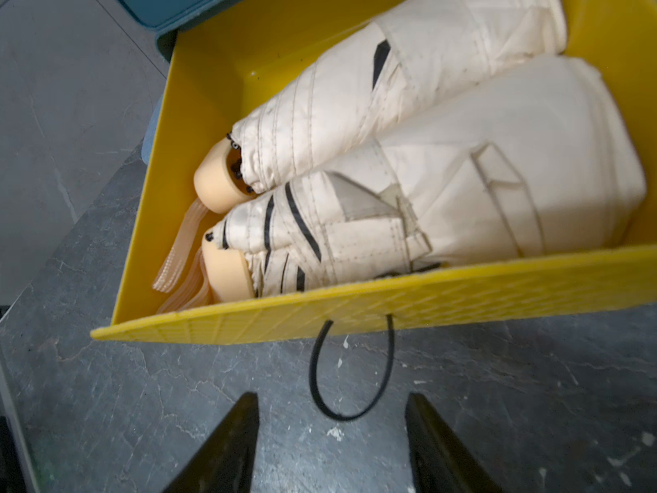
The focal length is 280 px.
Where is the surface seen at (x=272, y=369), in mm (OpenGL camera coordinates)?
(-42, -86, -209)

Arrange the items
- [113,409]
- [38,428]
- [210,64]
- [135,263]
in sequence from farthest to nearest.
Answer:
[38,428] → [113,409] → [210,64] → [135,263]

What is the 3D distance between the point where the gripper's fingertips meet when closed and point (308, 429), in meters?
0.11

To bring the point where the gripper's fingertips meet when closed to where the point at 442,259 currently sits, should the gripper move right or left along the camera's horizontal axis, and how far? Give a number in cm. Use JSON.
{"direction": "right", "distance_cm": 2.9}

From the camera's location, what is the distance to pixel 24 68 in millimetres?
382

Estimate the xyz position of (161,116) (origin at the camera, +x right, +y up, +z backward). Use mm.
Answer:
(-86, 63, -145)

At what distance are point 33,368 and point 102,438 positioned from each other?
0.16 m

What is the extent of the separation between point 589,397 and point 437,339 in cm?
7.6

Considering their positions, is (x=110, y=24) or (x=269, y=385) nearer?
(x=269, y=385)

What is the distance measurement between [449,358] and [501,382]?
0.094 feet

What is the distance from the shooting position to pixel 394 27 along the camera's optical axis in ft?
0.37

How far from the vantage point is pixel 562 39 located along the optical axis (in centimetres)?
10.1

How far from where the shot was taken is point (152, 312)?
0.402 ft

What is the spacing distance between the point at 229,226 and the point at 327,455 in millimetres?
147

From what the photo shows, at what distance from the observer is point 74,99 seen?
42.7cm

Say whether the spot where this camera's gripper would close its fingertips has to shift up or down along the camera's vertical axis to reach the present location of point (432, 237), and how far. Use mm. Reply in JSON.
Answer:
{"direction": "up", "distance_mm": 54}

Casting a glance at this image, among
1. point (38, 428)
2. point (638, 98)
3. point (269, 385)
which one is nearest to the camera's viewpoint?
point (638, 98)

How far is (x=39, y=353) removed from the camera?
0.33m

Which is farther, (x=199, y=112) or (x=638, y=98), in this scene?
(x=199, y=112)

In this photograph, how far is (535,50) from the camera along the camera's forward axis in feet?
0.33

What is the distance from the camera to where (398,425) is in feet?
0.54

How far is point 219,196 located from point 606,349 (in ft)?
0.72

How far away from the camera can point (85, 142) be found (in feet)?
1.49

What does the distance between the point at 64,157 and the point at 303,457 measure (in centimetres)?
53.9

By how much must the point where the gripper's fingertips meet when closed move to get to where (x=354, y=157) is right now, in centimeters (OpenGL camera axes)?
(0.2, 8.1, -0.5)

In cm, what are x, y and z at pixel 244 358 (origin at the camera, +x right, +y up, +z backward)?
(-6.7, -8.3, -22.2)
